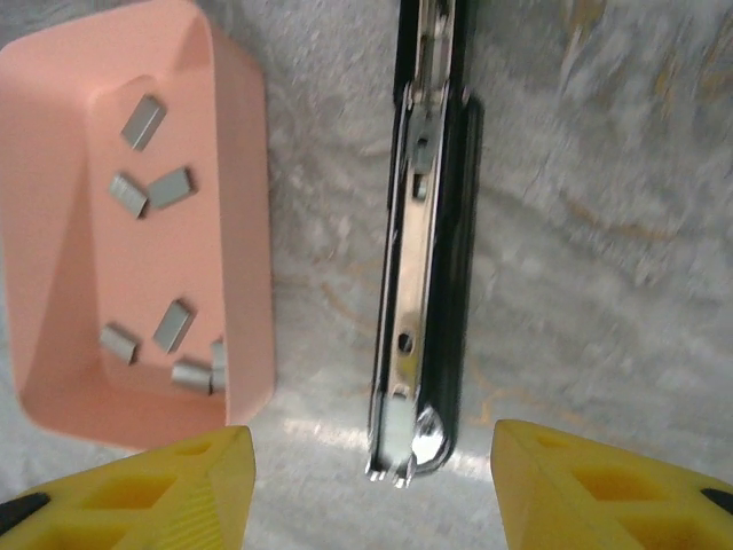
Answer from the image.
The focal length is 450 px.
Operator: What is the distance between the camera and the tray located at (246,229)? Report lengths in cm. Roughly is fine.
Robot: Roughly 18 cm from the viewpoint.
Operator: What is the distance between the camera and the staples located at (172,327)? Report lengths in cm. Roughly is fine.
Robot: Roughly 22 cm from the viewpoint.
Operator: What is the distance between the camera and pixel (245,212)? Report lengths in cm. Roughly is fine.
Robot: Roughly 18 cm from the viewpoint.
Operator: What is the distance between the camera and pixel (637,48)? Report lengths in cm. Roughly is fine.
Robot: Roughly 15 cm from the viewpoint.
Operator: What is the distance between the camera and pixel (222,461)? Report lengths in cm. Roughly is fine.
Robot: Roughly 8 cm from the viewpoint.
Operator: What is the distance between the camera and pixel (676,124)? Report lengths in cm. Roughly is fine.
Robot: Roughly 15 cm from the viewpoint.
